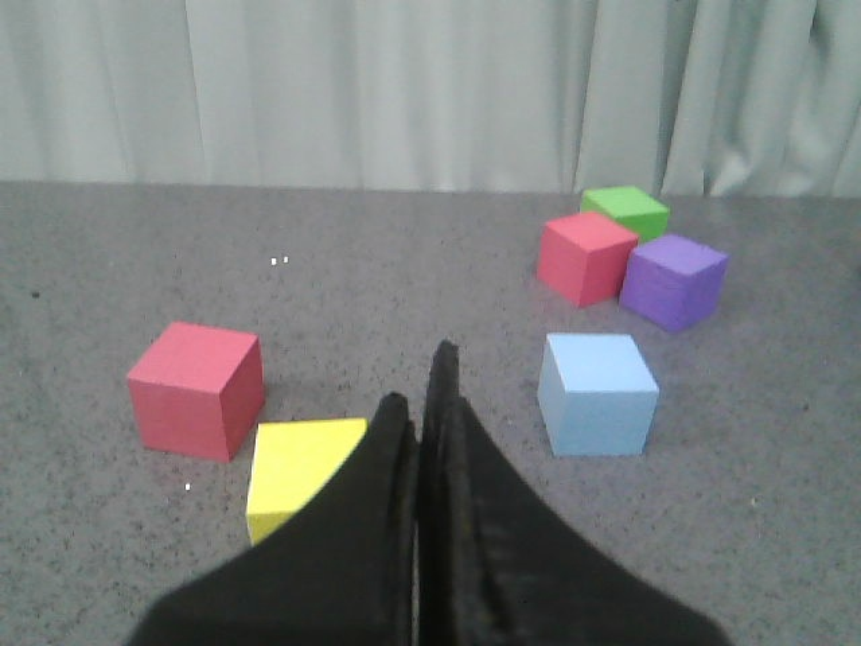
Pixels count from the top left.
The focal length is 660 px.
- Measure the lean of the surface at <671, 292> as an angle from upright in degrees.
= 2
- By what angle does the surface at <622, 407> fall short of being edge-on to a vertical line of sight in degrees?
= 1
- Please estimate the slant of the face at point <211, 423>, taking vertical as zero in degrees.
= 1
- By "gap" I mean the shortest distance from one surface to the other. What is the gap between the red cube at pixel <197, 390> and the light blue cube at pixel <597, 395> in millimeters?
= 191
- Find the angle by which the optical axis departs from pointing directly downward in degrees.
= 55
